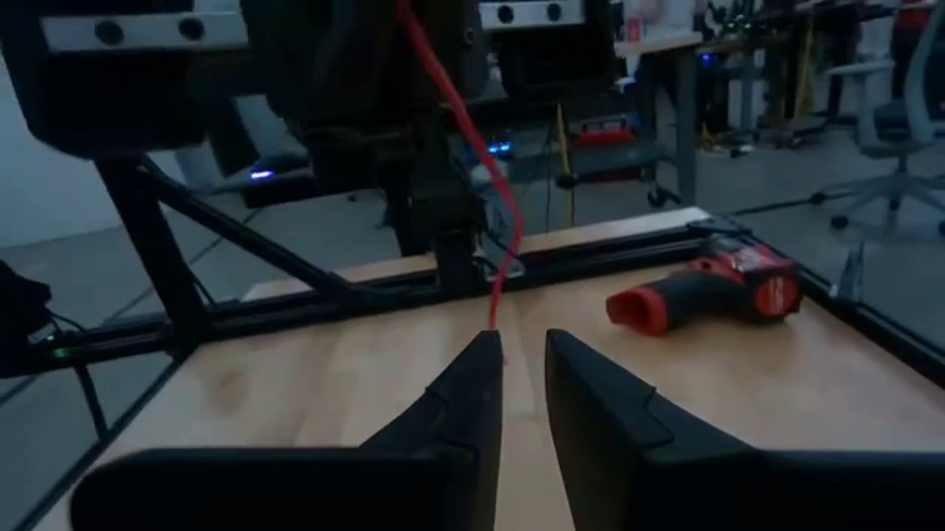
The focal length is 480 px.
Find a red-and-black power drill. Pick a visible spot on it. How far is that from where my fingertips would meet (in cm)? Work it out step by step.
Where the fingertips would meet: pixel (523, 349), depth ≈ 10.9 cm
Red-and-black power drill: pixel (736, 282), depth ≈ 45.5 cm
Ahead = object depth - fingertip depth = 45.5 - 10.9 = 34.6 cm
Right of the fingertips ≈ 23.7 cm
Down from the fingertips ≈ -0.4 cm
Straight-line distance = √(ahead² + right² + down²) = √(34.6² + 23.7² + (-0.4)²) = 41.9 cm
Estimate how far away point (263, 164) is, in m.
0.984
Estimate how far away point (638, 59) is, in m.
2.771
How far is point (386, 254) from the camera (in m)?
2.995
